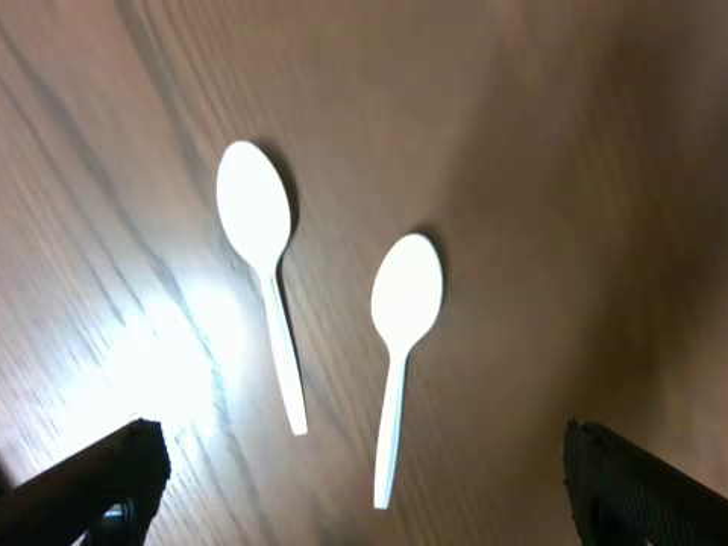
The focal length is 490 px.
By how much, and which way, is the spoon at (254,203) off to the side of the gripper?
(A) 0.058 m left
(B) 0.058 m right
(A)
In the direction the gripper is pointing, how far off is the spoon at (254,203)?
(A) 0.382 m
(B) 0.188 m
(B)
